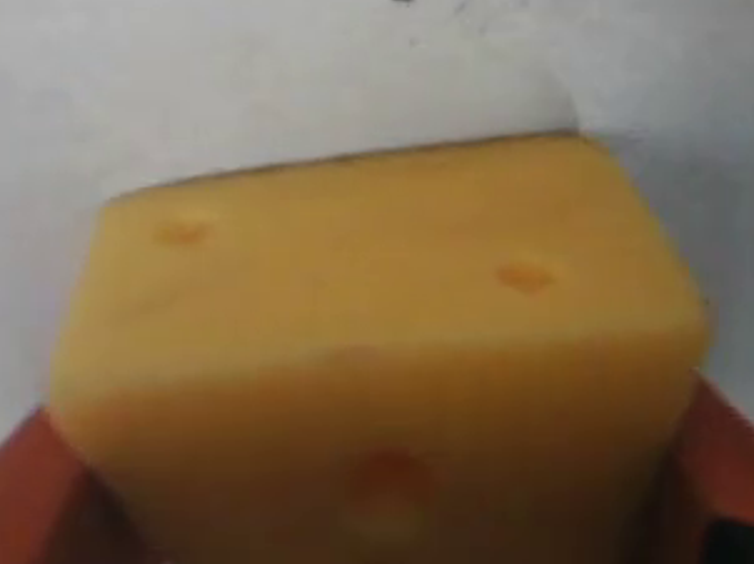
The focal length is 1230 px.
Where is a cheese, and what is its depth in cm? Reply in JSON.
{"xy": [370, 343], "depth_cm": 8.7}
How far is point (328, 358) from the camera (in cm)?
8.7
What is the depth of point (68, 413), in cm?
8.8
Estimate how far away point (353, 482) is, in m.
0.09
